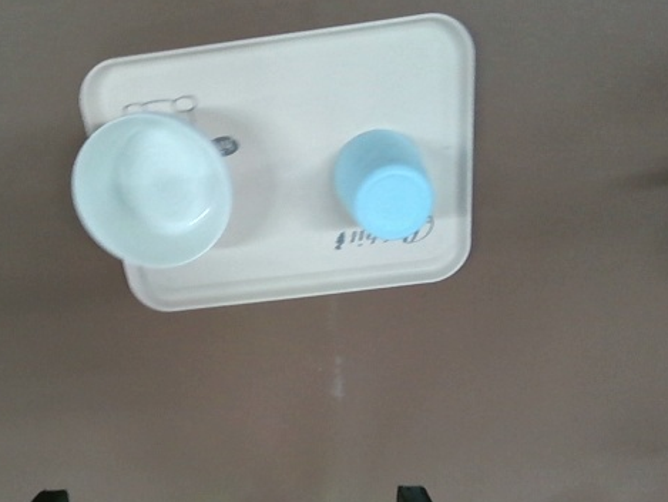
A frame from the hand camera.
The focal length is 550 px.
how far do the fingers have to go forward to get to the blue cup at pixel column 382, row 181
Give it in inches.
8.8 in

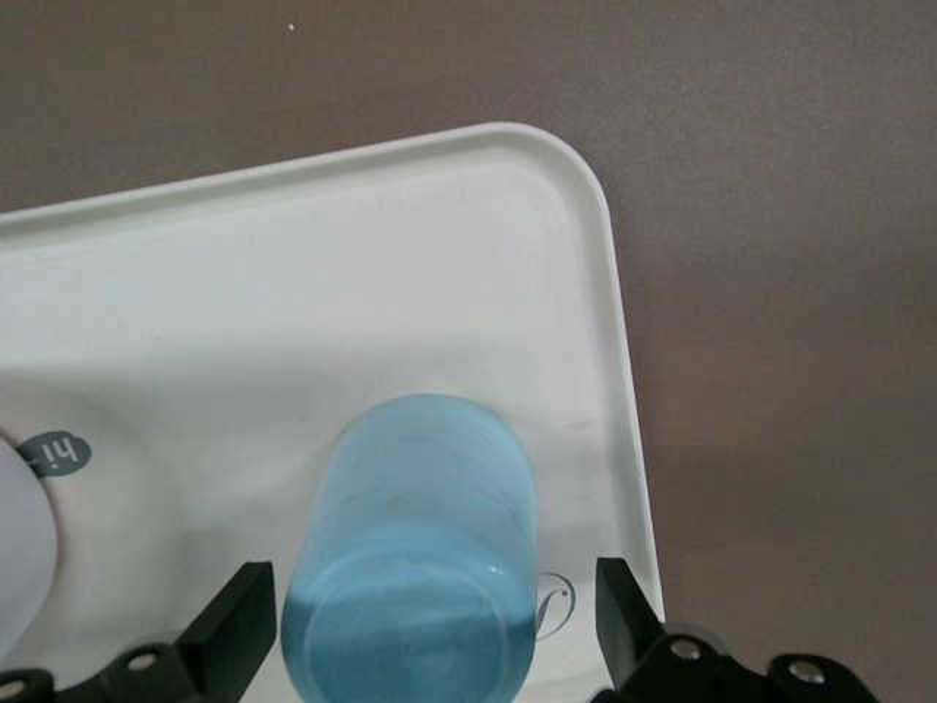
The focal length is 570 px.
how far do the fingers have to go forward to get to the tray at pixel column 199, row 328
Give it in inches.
1.2 in

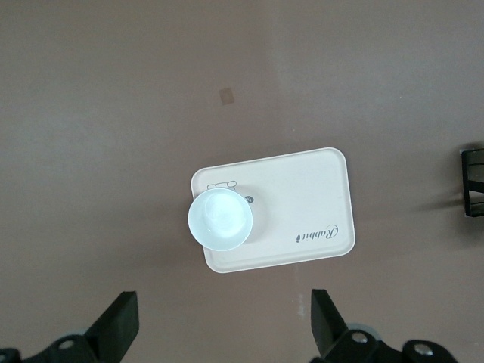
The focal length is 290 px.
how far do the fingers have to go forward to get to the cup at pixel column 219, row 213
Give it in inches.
16.2 in

